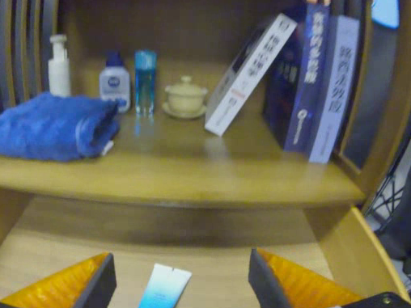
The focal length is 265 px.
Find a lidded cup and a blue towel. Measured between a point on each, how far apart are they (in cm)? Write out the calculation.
Lidded cup: pixel (185, 97), depth ~ 45.4 cm
Blue towel: pixel (52, 128), depth ~ 29.2 cm
Difference across the image ~ 17.9 cm
Depth difference = 45.4 - 29.2 = 16.2 cm
Distance = sqrt(difference across the image**2 + depth difference**2) = sqrt(17.9**2 + 16.2**2) = 24.1 cm
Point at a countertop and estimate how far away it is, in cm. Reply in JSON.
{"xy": [180, 174], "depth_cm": 32.0}
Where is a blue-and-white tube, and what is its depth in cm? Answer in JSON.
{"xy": [158, 302], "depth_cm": 24.3}
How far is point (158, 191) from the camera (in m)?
0.284
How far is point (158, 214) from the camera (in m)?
0.381
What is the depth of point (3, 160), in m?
0.306
